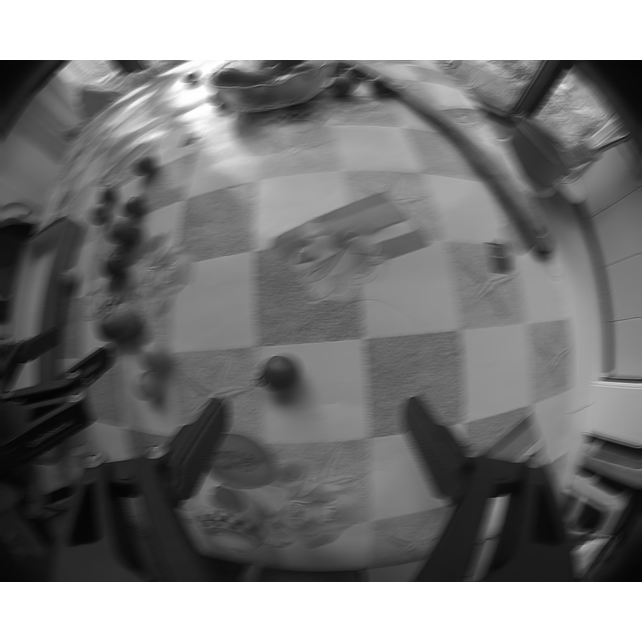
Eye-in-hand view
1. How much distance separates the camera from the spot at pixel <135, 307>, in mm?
I'd estimate 149 mm.
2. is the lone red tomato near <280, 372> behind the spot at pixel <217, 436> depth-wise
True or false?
True.
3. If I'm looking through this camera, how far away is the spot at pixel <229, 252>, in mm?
About 156 mm.
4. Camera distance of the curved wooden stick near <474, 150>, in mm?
It's roughly 138 mm from the lens.
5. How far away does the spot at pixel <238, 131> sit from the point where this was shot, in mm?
The spot at pixel <238, 131> sits about 167 mm away.
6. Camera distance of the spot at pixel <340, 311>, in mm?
The camera is 149 mm from the spot at pixel <340, 311>.
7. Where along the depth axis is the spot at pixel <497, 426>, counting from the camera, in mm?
Looks like 131 mm.
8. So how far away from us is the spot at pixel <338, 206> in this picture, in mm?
154 mm or so.
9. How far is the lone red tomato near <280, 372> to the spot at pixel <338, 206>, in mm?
~116 mm
